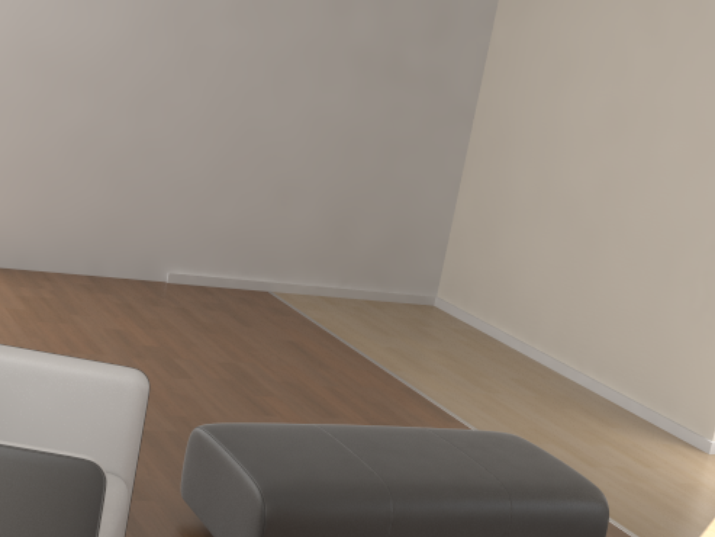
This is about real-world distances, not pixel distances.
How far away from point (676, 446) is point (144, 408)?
140 inches

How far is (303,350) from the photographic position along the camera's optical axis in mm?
6719

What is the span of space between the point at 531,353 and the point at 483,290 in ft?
2.22

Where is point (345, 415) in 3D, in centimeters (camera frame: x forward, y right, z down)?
(571, -5, 65)

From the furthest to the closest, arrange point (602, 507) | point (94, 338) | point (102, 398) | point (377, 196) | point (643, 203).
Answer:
1. point (377, 196)
2. point (643, 203)
3. point (94, 338)
4. point (602, 507)
5. point (102, 398)

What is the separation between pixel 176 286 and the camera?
25.0ft

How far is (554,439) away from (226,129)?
2859mm

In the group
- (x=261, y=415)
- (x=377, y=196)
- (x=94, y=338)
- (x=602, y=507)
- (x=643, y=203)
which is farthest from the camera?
(x=377, y=196)

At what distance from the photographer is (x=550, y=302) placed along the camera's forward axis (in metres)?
7.50

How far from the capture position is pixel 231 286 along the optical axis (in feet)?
25.8

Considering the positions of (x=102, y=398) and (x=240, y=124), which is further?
(x=240, y=124)

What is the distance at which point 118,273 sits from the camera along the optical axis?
24.8ft

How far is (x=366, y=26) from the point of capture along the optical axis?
788 cm

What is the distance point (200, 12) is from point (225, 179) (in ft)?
3.26

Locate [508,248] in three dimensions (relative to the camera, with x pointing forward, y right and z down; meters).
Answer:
(7.91, 0.93, -0.12)

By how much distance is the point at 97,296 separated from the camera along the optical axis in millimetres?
7003

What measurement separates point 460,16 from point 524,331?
2.06 m

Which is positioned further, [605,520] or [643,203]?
[643,203]

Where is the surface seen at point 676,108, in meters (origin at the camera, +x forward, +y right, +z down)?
(6.70, 1.66, -0.84)

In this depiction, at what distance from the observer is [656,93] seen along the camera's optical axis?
22.5 feet

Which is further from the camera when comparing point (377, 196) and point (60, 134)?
point (377, 196)

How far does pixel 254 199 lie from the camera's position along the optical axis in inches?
308

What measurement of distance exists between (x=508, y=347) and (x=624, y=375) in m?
1.02
